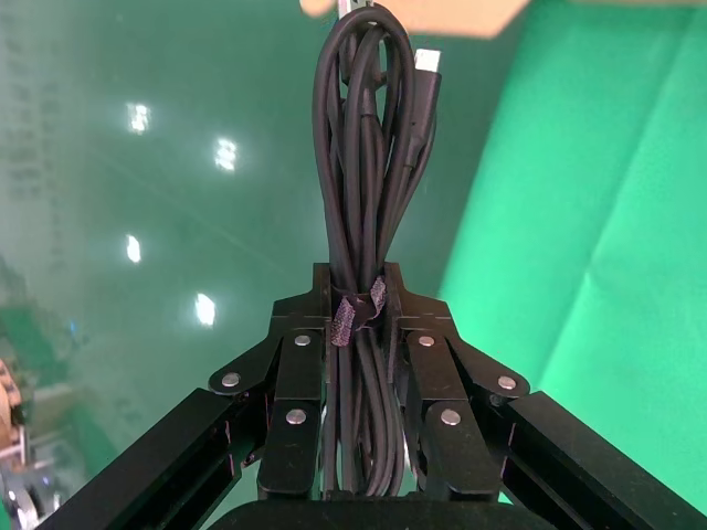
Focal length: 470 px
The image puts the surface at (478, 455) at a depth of 86 millimetres.
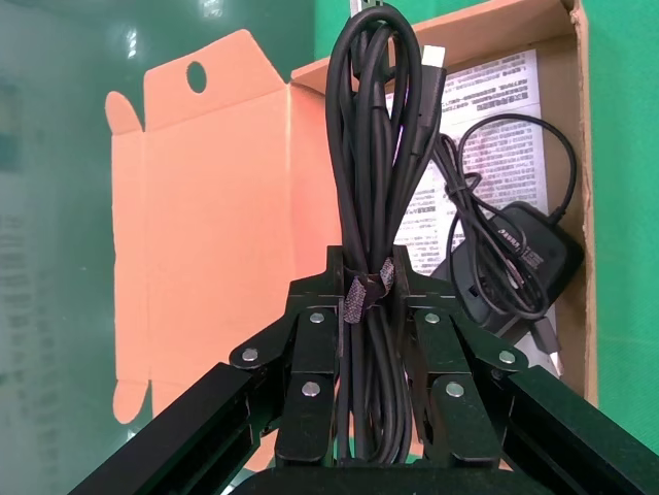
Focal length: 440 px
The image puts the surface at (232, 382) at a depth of 98 millimetres.
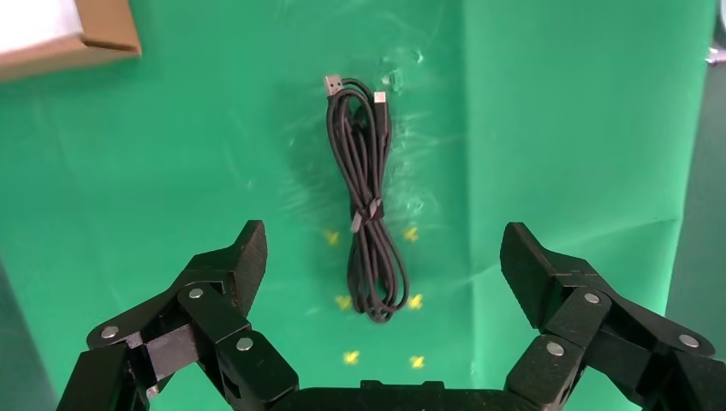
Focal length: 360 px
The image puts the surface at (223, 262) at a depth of 123 millimetres.
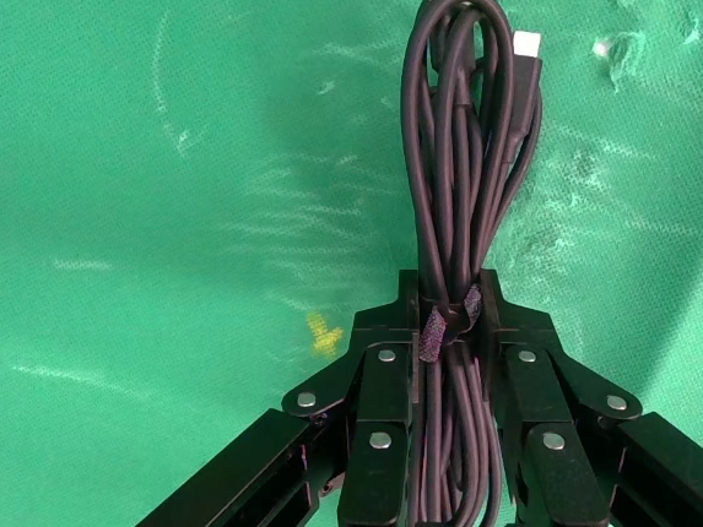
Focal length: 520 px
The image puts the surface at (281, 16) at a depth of 152 millimetres.
